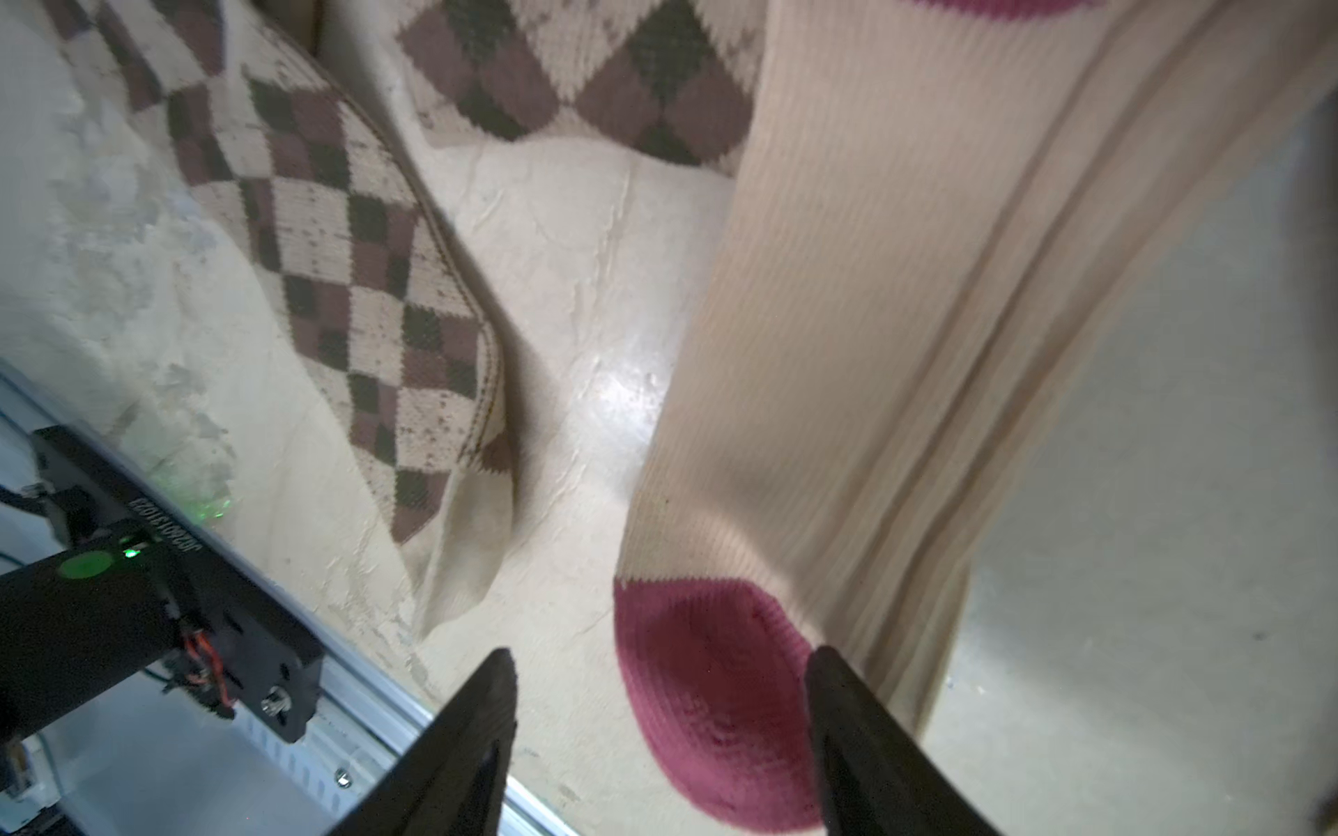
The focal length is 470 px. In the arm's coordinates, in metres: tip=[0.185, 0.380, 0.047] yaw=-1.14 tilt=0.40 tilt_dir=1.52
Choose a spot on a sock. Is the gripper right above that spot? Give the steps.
Sock: pixel (987, 152)
Going straight down, the gripper lands at: (678, 650)
Gap right in the image ≈ 0.047 m
Gap up in the image ≈ 0.093 m
Image right, in the arm's axes = (cos(yaw), sin(yaw)) = (cos(-1.14), sin(-1.14)) = (0.418, -0.909)
Image up, in the arm's axes = (-sin(yaw), cos(yaw)) = (0.909, 0.418)
Move = gap right × image right + gap up × image up = 0.047 × (0.418, -0.909) + 0.093 × (0.909, 0.418) = (0.104, -0.004) m
Target = tip + move = (0.185, 0.380) + (0.104, -0.004) = (0.289, 0.376) m
Length of the move = √(0.104² + (-0.004)²) = 0.104 m
Lined up (within 0.02 m)? 0.104 ≥ 0.02, so no
